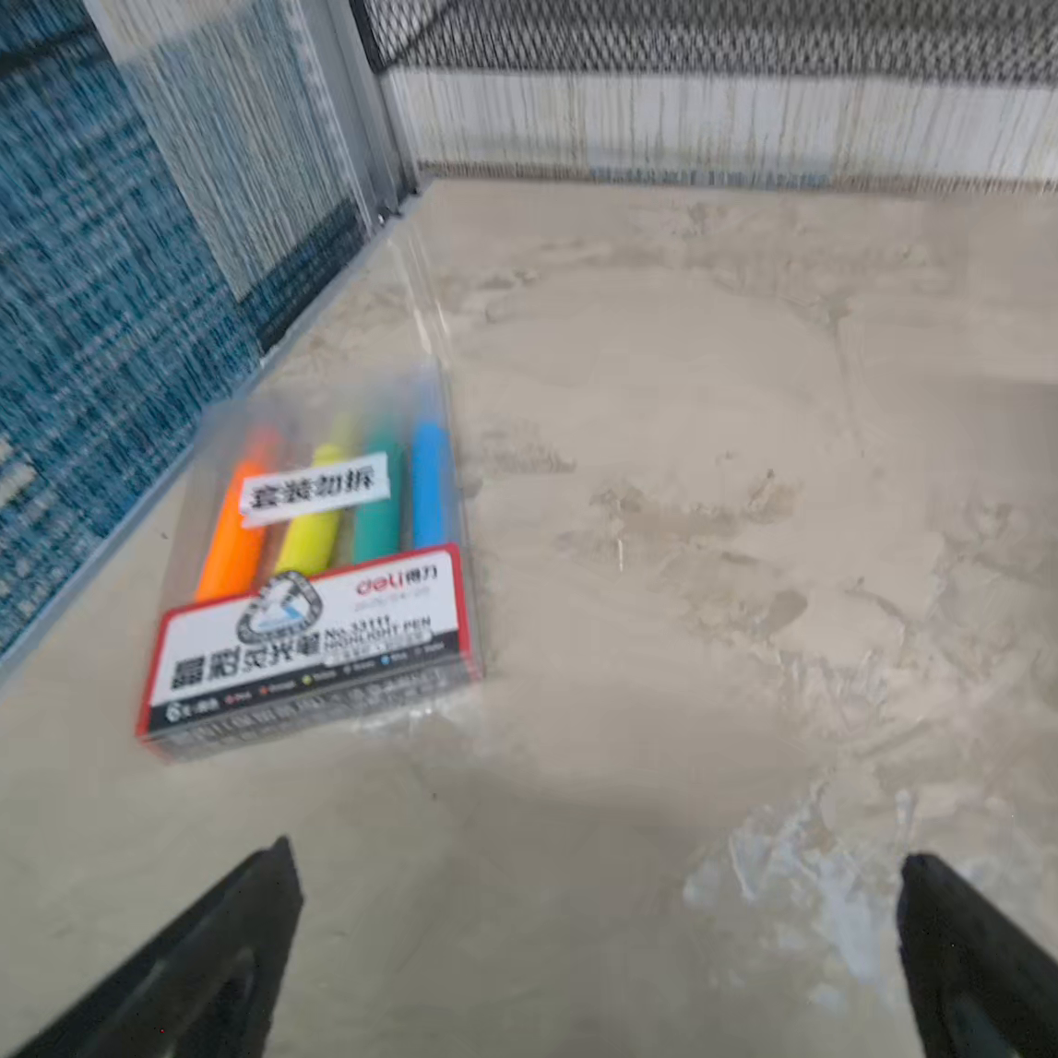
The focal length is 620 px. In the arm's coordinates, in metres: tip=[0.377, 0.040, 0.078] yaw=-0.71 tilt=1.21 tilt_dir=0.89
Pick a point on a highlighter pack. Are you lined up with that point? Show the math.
Highlighter pack: pixel (317, 574)
Going straight down, the gripper lands at: (615, 976)
Gap right in the picture ~ -0.088 m
Gap up in the picture ~ 0.097 m
Picture right, in the arm's axes = (cos(yaw), sin(yaw)) = (cos(-0.71), sin(-0.71)) = (0.758, -0.652)
Picture up, in the arm's axes = (-sin(yaw), cos(yaw)) = (0.652, 0.758)
Move = gap right * picture right + gap up * picture up = -0.088 * (0.758, -0.652) + 0.097 * (0.652, 0.758) = (-0.003, 0.131) m
Target = tip + move = (0.377, 0.040) + (-0.003, 0.131) = (0.374, 0.171) m
Distance to move = sqrt((-0.003)**2 + 0.131**2) = 0.131 m
Lined up (within 0.02 m)? 0.131 >= 0.02, so no
